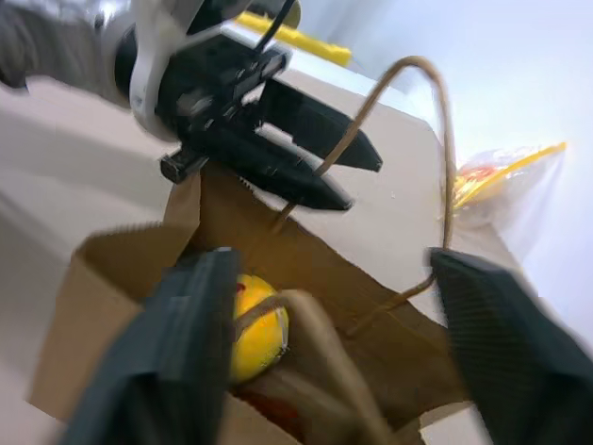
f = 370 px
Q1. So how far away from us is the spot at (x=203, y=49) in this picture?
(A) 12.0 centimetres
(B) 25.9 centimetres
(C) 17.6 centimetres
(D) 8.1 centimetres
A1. C

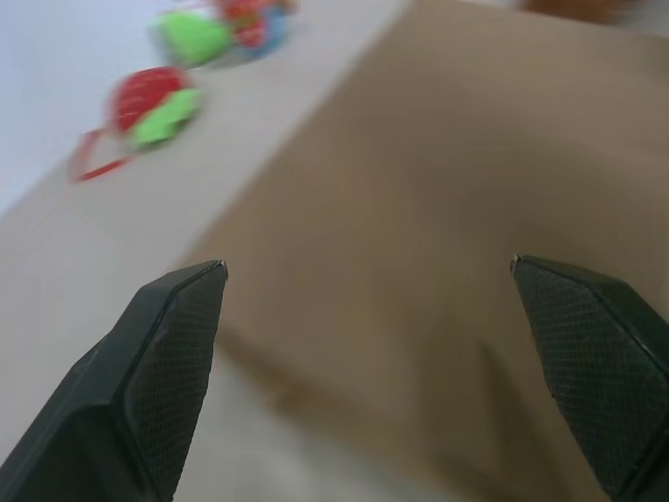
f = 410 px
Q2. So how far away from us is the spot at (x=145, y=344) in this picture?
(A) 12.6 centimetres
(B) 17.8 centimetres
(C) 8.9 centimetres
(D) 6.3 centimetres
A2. D

